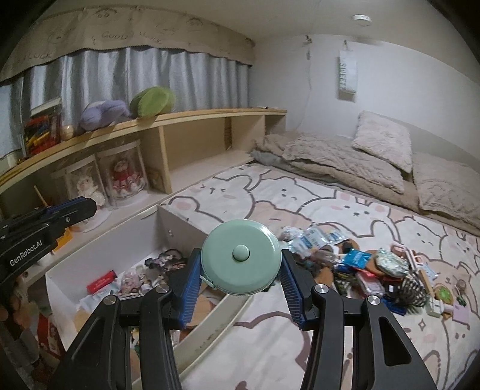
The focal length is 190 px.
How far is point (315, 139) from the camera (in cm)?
88.8
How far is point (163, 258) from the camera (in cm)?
36.5
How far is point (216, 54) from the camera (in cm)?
88.0
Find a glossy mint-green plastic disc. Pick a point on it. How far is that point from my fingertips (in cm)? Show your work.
Where the fingertips would meet: at (243, 257), depth ≈ 12.9 cm
Glossy mint-green plastic disc: at (240, 252), depth ≈ 10.5 cm
Ahead = object depth - fingertip depth = 10.5 - 12.9 = -2.4 cm
Right of the fingertips ≈ -0.2 cm
Down from the fingertips ≈ -1.0 cm
Total distance = sqrt(ahead^2 + right^2 + down^2) = sqrt((-2.4)^2 + (-0.2)^2 + (-1.0)^2) = 2.6 cm
